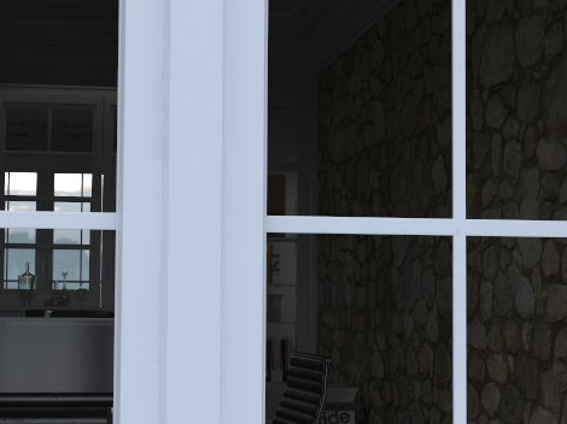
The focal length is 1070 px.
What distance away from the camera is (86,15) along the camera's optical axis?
21.3 feet

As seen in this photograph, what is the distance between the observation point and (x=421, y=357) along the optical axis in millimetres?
4997

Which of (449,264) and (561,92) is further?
(449,264)

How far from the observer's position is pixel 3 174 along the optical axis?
7.15 metres

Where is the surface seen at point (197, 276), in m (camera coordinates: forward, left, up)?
(1.37, 0.11, -0.08)

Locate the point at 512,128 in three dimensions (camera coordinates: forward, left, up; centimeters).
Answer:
(402, -84, 31)

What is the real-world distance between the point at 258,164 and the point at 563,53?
247cm

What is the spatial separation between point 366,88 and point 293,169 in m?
1.26

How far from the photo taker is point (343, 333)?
6.45 m

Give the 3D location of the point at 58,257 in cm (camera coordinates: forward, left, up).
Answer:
(719, 153, -31)

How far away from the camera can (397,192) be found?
5415 mm

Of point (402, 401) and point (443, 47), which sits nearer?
point (443, 47)

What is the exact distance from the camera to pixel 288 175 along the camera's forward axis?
829 centimetres

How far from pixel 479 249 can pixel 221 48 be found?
308 centimetres

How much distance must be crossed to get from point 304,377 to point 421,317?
618 millimetres

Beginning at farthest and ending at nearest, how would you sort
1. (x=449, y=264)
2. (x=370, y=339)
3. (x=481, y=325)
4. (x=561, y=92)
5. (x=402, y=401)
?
(x=370, y=339) > (x=402, y=401) > (x=449, y=264) > (x=481, y=325) > (x=561, y=92)

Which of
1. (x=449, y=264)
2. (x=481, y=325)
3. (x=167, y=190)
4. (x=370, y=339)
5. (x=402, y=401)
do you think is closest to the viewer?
(x=167, y=190)

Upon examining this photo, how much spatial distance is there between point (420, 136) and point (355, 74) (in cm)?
126

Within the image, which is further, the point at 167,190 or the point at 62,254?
the point at 62,254

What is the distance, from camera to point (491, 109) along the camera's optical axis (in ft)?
13.9

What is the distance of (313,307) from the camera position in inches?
280

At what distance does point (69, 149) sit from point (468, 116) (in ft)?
11.7

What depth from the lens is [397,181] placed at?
5.42 m
